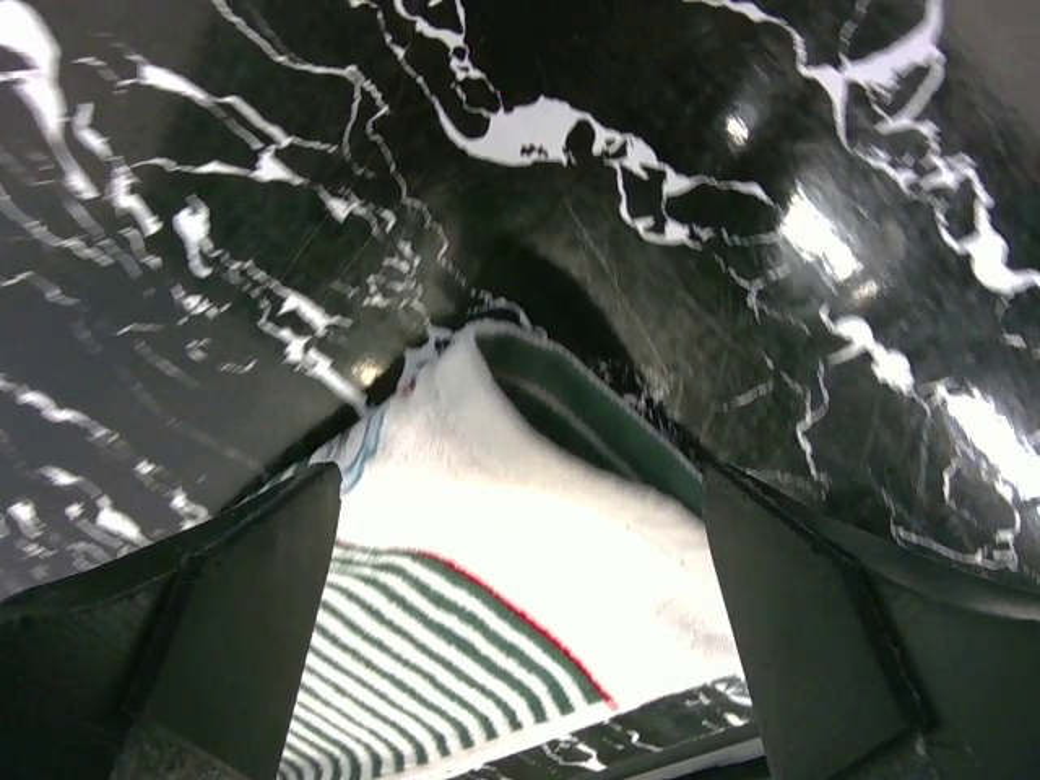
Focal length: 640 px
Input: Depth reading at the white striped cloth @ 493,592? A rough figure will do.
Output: 235 mm
